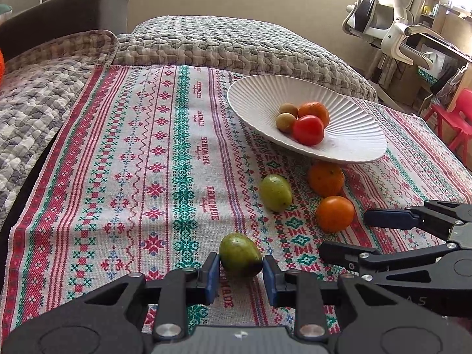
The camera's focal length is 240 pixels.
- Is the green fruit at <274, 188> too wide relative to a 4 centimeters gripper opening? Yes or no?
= no
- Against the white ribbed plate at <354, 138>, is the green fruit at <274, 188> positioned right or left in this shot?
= left
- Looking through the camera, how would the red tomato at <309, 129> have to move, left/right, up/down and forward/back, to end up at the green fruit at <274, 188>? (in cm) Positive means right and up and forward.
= [-5.1, -7.3, -6.3]
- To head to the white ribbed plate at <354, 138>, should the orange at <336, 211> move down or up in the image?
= up
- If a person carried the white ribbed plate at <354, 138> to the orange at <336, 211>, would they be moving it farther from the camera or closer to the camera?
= closer
